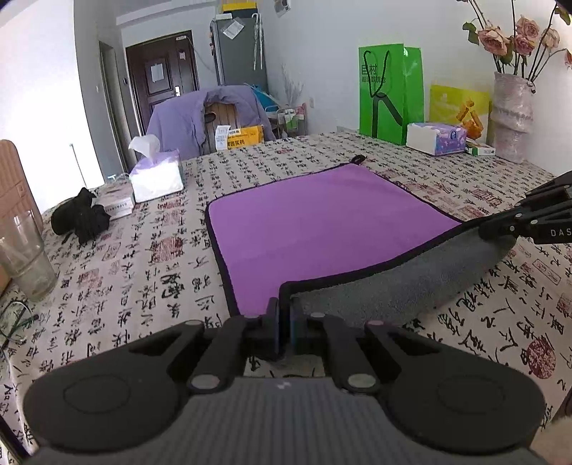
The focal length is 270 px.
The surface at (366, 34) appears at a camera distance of 1024 mm.
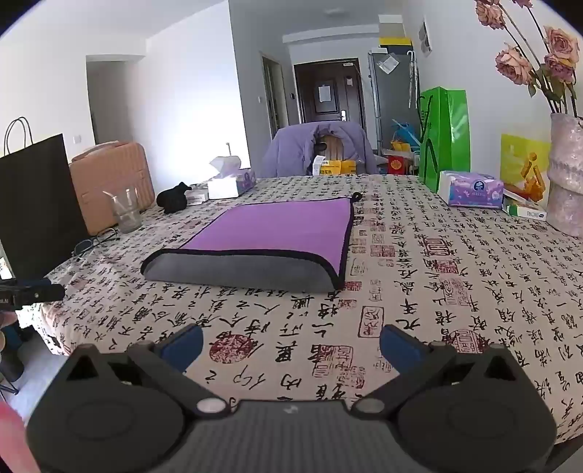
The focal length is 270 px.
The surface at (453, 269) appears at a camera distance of 305 mm.
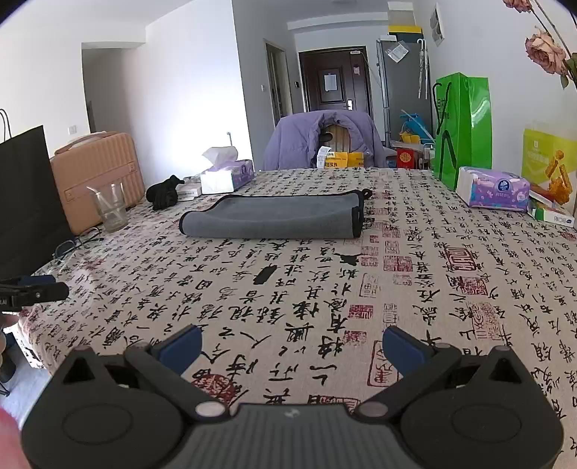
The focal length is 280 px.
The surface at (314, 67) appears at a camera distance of 4405 mm.
